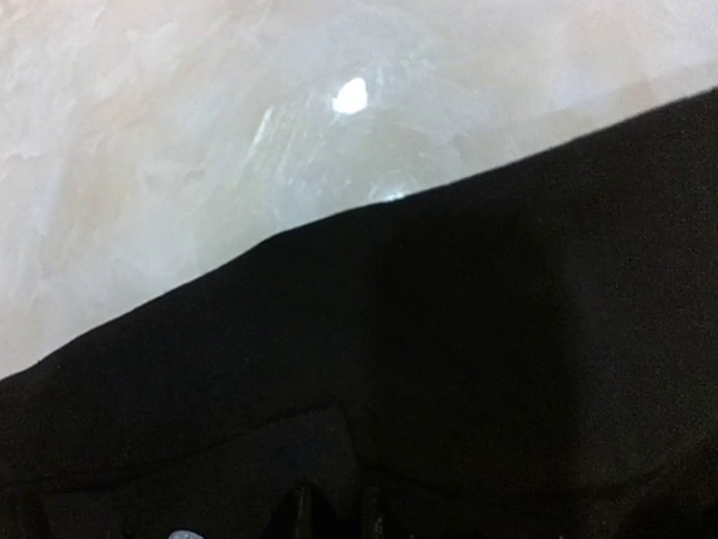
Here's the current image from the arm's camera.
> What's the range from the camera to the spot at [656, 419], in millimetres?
91mm.
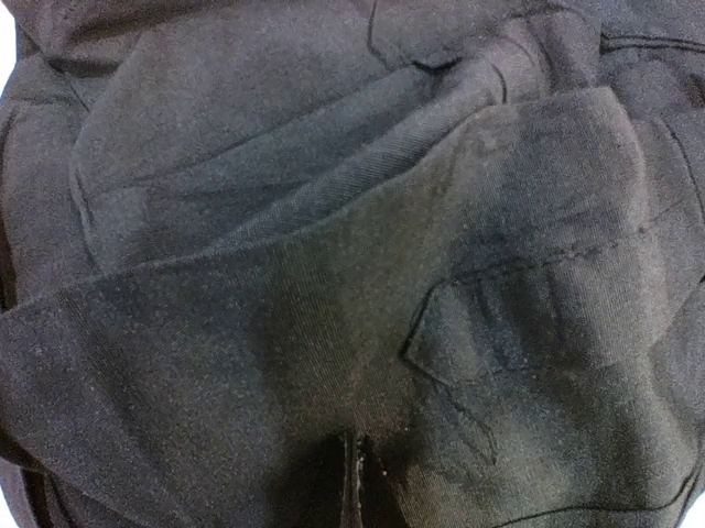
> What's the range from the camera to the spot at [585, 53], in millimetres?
114mm.
